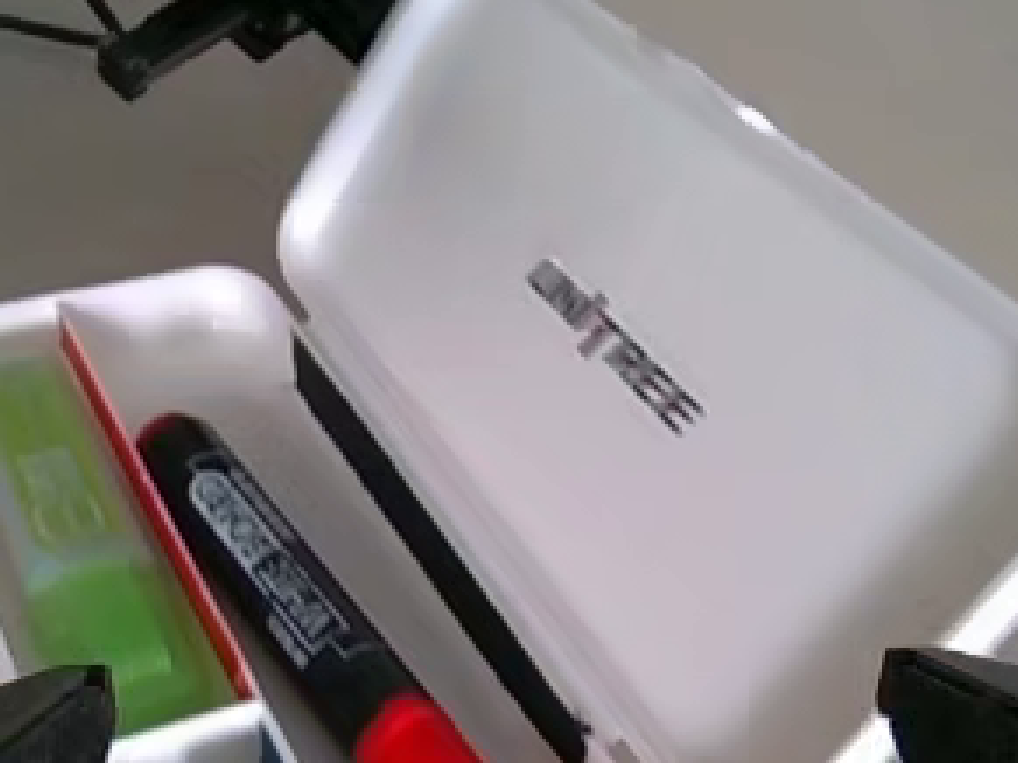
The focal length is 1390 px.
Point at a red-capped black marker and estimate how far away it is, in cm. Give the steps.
Pixel: (418, 761)
Edges: (299, 679), (371, 623)
Size in pixels = √((371 - 299)² + (679 - 623)²) = 91 px
Real size ≈ 1.6 cm
Distance from the camera = focal length · real size / size in pixels = 1390 · 1.6 / 91 = 24.4 cm
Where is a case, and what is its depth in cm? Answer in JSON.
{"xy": [648, 435], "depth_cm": 24.0}
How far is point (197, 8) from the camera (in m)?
0.333
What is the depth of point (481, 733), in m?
0.243
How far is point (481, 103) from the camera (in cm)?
29.0
